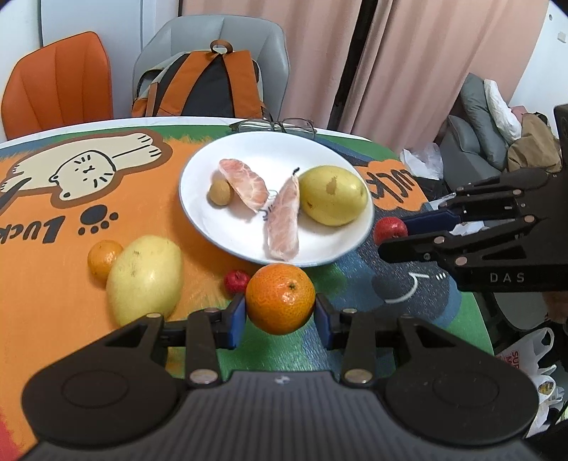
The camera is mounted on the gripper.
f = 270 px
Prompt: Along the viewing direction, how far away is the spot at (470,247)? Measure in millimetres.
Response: 120

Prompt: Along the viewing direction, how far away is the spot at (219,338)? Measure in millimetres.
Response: 105

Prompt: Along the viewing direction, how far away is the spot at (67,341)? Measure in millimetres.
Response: 162

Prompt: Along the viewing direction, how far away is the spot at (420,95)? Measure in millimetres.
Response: 1378

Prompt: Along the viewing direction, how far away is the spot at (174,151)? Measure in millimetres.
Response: 340

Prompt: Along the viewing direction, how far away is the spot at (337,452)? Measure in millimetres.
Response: 35

